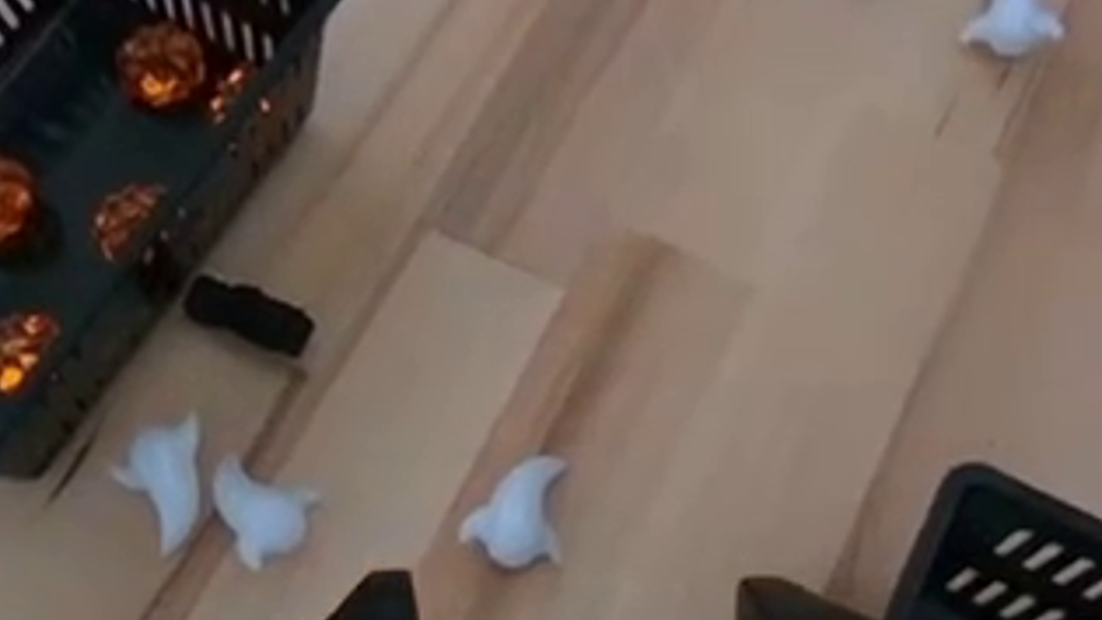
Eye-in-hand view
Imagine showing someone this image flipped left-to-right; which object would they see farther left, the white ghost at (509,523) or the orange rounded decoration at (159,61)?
The white ghost.

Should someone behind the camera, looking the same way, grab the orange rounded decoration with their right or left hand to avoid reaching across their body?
Left.

